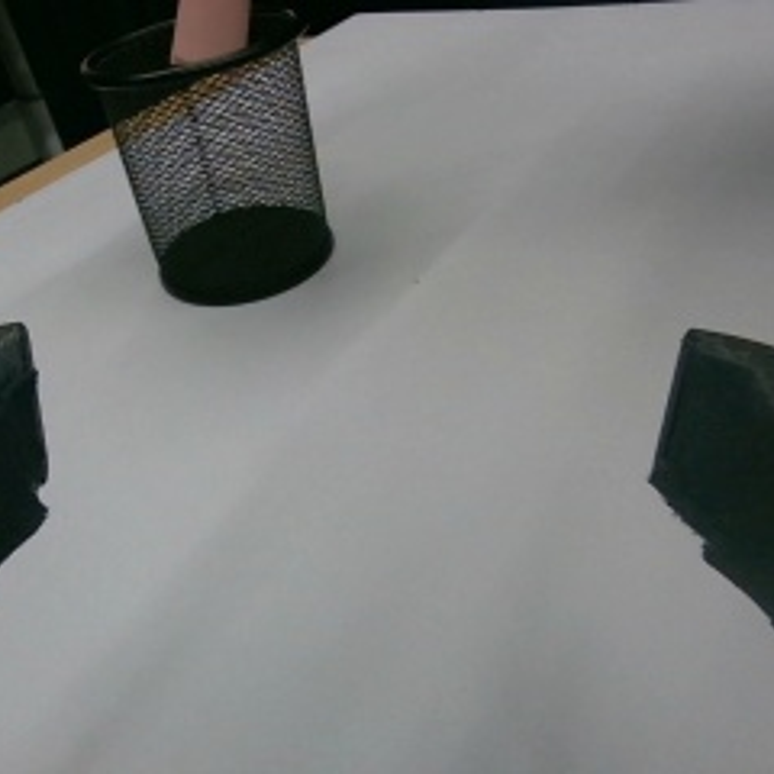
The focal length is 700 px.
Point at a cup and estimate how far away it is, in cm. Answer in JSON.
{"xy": [230, 159], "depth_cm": 27.0}
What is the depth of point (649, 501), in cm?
19.1
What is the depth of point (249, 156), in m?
0.271
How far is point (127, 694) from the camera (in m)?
0.173
